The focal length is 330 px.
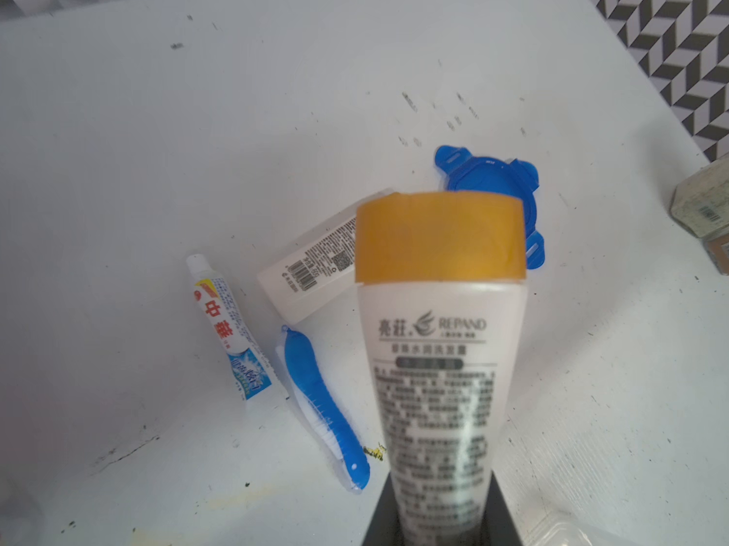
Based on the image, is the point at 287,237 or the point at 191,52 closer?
the point at 287,237

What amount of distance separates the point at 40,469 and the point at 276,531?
0.413 feet

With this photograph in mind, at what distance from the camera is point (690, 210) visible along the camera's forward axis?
281 millimetres

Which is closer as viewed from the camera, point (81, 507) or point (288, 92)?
point (81, 507)

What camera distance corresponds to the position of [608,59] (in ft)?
1.181

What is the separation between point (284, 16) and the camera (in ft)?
1.041

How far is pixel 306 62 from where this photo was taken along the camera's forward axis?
12.00 inches

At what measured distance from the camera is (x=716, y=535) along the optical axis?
0.207 meters

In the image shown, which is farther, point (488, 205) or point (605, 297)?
point (605, 297)

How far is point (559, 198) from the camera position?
11.47 inches

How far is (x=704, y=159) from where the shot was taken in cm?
33.0

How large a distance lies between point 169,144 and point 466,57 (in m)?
0.275

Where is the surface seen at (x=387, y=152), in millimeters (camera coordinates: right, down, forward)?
(23, -96, 286)

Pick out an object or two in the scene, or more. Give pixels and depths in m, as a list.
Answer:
- toothpaste tube (226, 330): 0.224 m
- blue toothbrush (319, 400): 0.218 m
- white bottle (438, 335): 0.055 m
- worktop (80, 157): 0.261 m

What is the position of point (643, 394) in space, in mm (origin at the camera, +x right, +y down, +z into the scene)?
(241, 98, 239)

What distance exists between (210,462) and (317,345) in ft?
0.285

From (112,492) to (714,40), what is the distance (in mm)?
667

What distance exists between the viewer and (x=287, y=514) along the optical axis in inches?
7.92
